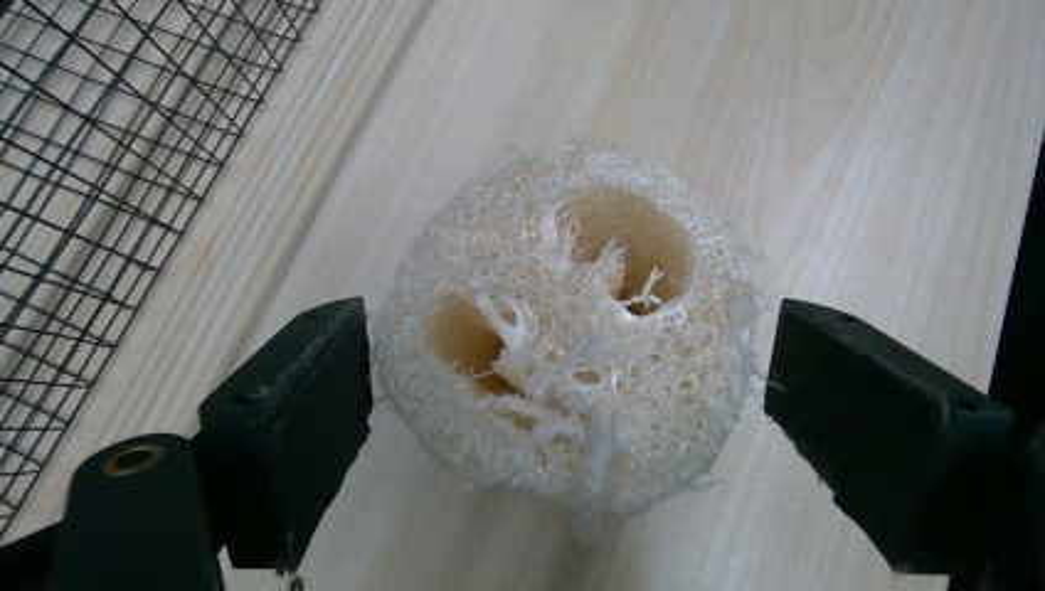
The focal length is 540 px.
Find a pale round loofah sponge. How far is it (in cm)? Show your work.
Location: (568, 321)
Edge pixels: (412, 246), (738, 409)
Size in pixels = sqrt((738 - 412)**2 + (409 - 246)**2) = 364 px
True size ~ 5.9 cm
Distance from the camera = focal length * true size / size in pixels = 540 * 5.9 / 364 = 8.8 cm
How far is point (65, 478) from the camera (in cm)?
15.8
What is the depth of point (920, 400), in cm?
6.6
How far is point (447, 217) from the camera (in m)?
0.10
